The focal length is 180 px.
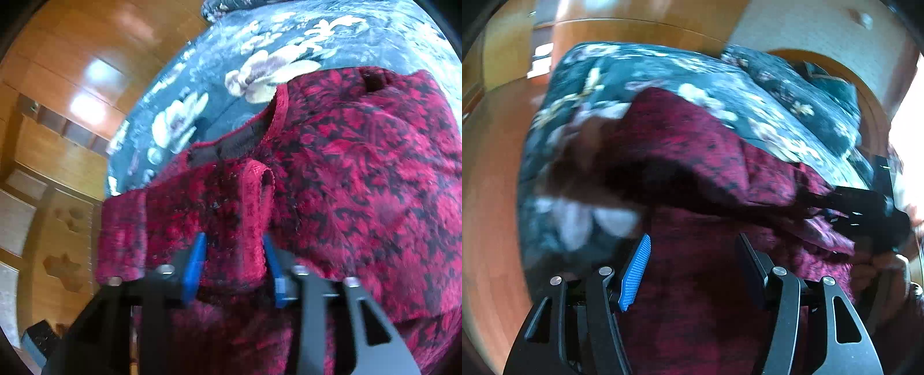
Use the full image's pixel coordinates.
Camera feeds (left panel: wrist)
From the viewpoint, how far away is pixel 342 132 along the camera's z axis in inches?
3.62

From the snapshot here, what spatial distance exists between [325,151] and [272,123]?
2.61 inches

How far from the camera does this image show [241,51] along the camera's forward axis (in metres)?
0.329

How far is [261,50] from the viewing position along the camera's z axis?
27.6 centimetres

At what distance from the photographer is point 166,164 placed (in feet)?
1.027

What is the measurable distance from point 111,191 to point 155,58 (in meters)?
1.772

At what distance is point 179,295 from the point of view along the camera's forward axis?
61 millimetres

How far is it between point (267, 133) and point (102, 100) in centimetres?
202.5

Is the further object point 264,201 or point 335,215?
point 264,201

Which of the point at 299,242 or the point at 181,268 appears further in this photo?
the point at 299,242

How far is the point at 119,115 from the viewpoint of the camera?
60.11 inches

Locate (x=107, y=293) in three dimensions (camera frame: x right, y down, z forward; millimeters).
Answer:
(-53, 43, 54)

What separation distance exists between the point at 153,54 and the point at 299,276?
215.3 cm

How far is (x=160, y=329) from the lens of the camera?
0.042 metres

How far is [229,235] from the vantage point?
9.9cm

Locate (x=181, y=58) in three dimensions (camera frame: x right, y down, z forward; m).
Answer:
(-0.248, -0.680, 0.681)

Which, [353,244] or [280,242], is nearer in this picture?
[353,244]
